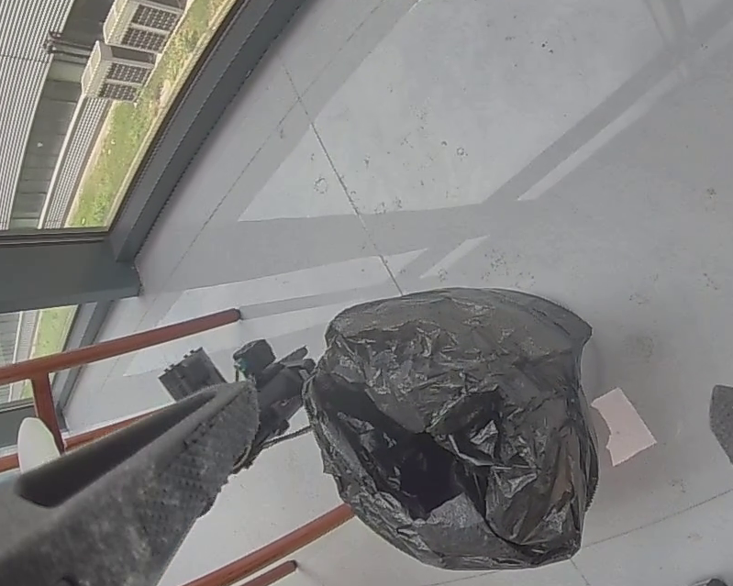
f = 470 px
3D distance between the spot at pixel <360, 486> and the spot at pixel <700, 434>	36.2 centimeters
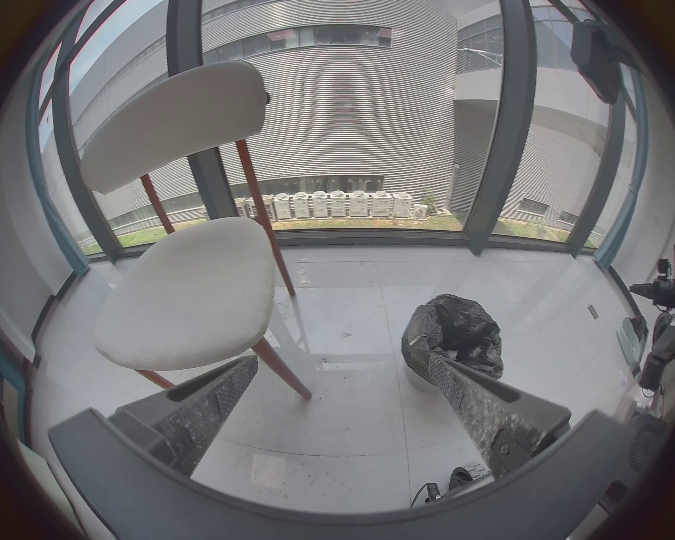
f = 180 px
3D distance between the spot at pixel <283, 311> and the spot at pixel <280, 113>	83.7 centimeters
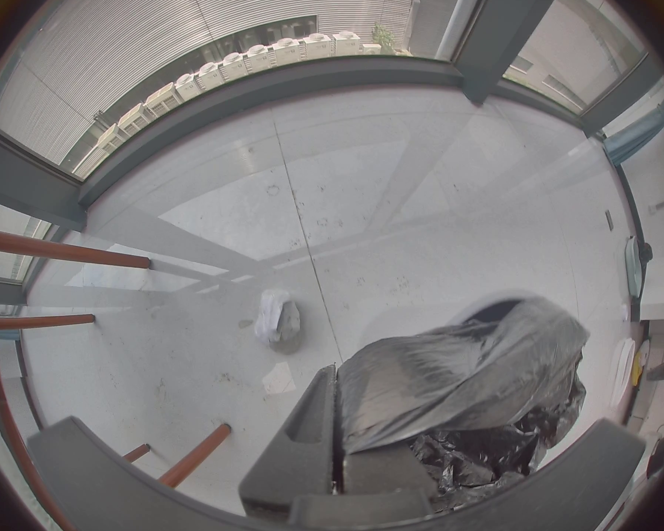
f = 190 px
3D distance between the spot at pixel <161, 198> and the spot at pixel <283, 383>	53.9 centimeters
